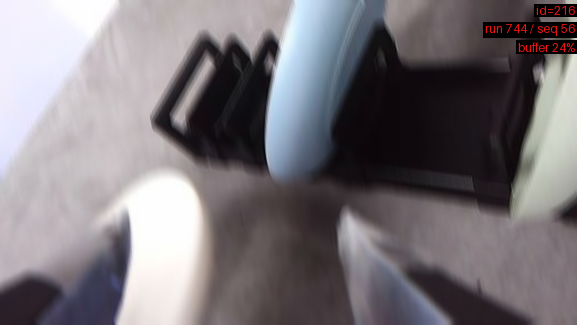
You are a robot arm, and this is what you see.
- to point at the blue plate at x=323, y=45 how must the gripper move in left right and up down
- right: 51 millimeters, up: 10 millimeters
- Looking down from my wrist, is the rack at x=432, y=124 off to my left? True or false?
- false
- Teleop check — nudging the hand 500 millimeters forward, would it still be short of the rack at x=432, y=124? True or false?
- false
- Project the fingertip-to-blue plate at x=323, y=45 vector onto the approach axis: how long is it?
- approx. 181 millimeters
